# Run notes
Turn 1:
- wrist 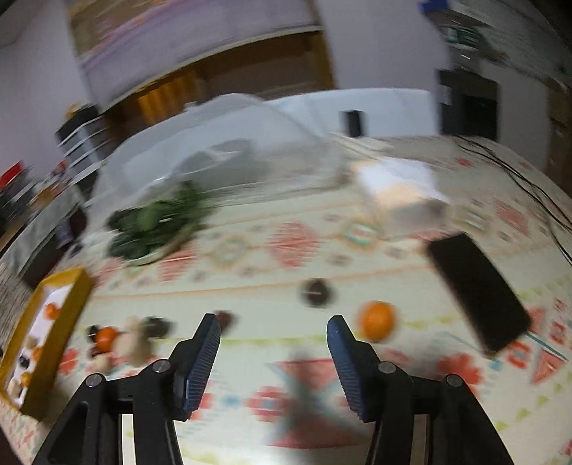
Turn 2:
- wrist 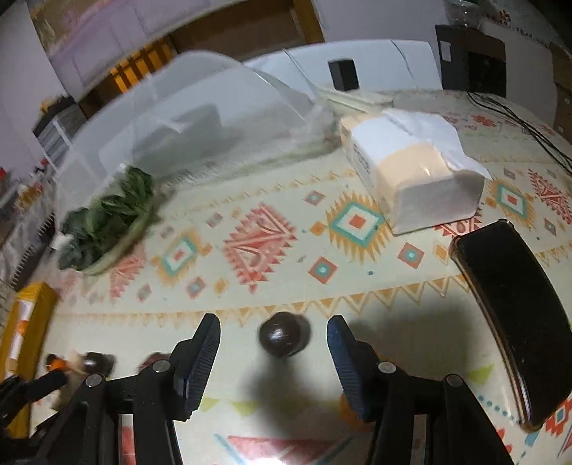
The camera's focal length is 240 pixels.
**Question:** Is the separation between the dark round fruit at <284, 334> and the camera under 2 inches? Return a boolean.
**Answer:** False

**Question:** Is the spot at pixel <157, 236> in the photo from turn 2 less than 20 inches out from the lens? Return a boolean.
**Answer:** True

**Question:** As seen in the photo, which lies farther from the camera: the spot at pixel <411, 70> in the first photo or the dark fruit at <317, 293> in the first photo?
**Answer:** The spot at pixel <411, 70> in the first photo

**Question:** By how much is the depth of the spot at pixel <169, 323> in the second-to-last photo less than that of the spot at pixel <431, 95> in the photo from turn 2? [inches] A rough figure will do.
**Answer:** 6 inches

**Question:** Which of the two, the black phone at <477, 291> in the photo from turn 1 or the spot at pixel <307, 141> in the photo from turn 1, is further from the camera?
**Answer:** The spot at pixel <307, 141> in the photo from turn 1

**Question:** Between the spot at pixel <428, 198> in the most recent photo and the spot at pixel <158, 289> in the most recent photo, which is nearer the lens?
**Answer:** The spot at pixel <428, 198> in the most recent photo

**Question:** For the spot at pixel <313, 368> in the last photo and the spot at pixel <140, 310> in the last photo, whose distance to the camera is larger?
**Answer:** The spot at pixel <140, 310> in the last photo

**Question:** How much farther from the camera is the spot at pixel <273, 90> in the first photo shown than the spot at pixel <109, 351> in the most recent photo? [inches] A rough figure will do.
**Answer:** 44 inches

